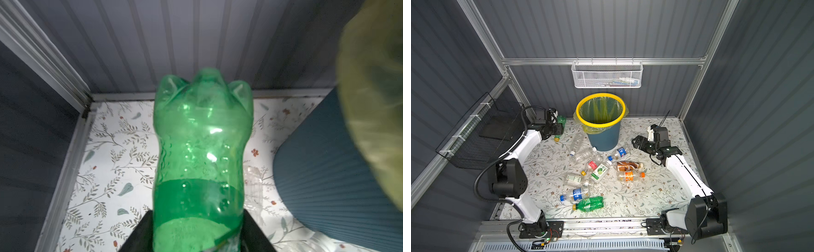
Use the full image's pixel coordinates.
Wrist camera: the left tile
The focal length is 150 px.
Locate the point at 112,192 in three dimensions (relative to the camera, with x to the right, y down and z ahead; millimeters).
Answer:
(-182, 129, 306)

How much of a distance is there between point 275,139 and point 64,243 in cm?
47.2

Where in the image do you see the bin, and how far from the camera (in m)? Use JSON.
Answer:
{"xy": [333, 183], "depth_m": 0.187}

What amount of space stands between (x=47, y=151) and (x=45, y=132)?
0.041 metres

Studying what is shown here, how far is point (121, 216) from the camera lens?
0.287 m

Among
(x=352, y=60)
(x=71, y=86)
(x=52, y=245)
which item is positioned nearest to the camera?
(x=352, y=60)

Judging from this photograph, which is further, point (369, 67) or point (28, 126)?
point (28, 126)

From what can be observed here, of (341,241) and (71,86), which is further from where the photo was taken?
(71,86)

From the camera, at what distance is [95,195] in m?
0.301

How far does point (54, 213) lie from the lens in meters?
0.318

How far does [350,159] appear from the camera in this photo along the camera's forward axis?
160mm

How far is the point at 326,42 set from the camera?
35.8 cm

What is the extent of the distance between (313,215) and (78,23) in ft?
1.718

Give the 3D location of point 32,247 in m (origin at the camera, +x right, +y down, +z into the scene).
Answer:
(-0.340, 0.228, 0.289)

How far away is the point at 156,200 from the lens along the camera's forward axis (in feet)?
0.238

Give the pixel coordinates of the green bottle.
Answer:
[199,147]

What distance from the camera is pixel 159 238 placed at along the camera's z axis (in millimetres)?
66

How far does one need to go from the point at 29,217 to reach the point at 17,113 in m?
0.192

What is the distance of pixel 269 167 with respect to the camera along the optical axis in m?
0.345
